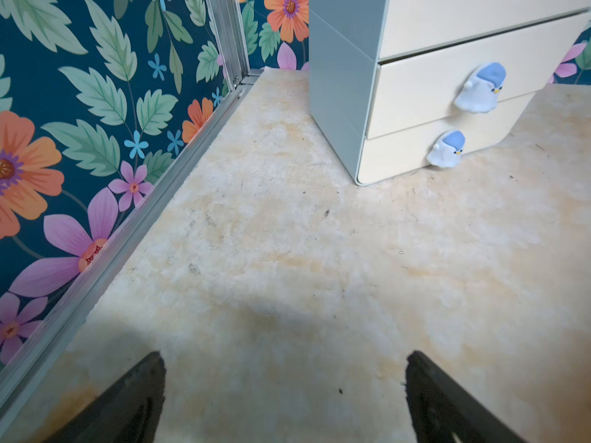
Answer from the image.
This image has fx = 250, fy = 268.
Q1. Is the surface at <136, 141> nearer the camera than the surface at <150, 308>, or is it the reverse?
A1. The surface at <150, 308>

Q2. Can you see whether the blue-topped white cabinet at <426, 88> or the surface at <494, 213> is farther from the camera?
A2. The surface at <494, 213>

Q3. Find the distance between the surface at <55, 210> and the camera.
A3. 23.4 cm

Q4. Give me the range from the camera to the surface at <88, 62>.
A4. 24.3 cm

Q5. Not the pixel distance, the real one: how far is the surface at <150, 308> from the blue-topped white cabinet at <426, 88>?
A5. 26.3 cm

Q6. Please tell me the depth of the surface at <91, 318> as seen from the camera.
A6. 19.8 cm

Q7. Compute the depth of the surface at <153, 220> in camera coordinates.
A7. 28.1 cm

